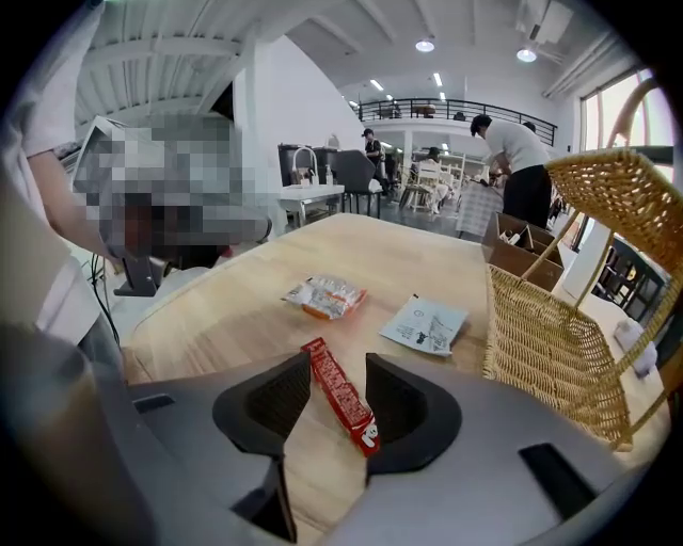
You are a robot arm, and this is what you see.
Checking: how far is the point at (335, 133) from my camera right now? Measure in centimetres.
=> about 282.3 cm
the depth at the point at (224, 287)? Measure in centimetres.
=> about 26.1 cm
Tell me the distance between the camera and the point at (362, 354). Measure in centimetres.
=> about 16.2 cm
